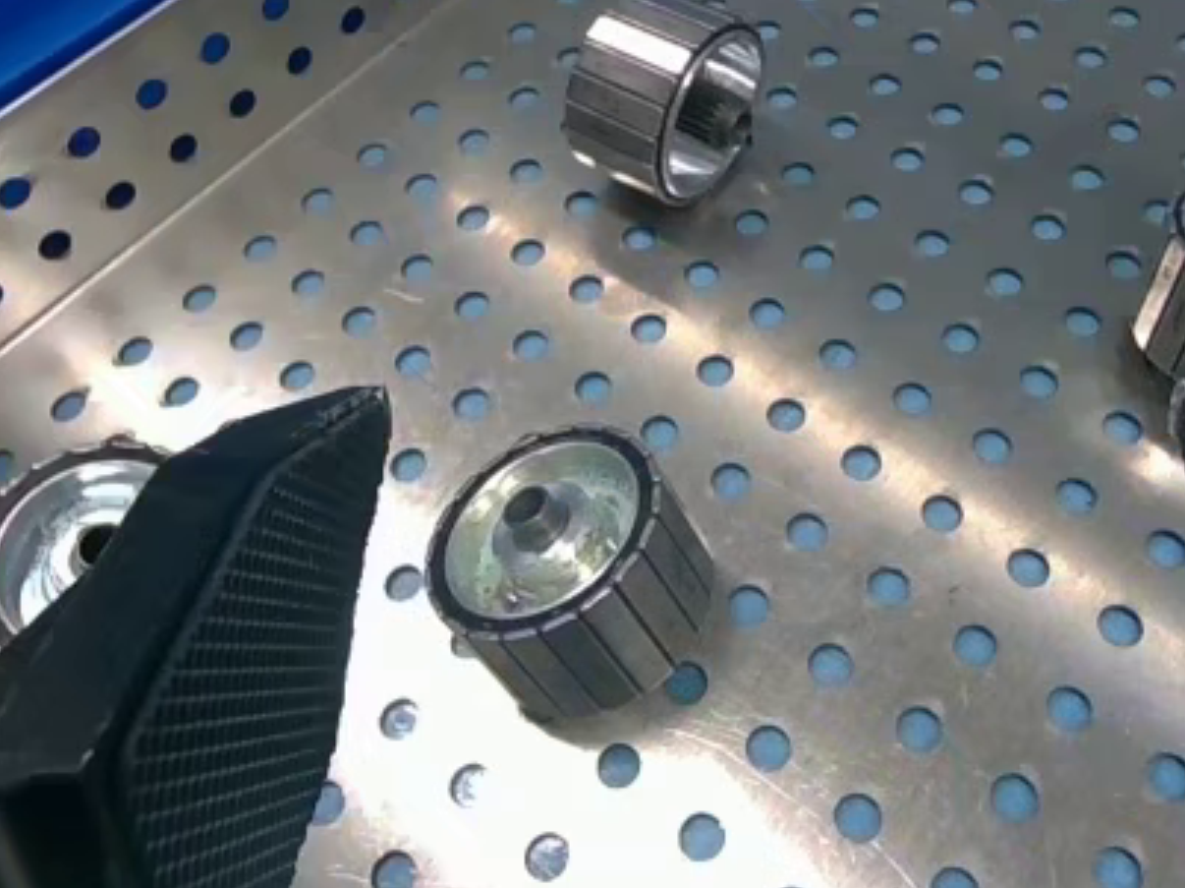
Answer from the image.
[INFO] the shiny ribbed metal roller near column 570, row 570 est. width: 3.4 cm
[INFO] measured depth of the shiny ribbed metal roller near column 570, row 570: 16.3 cm
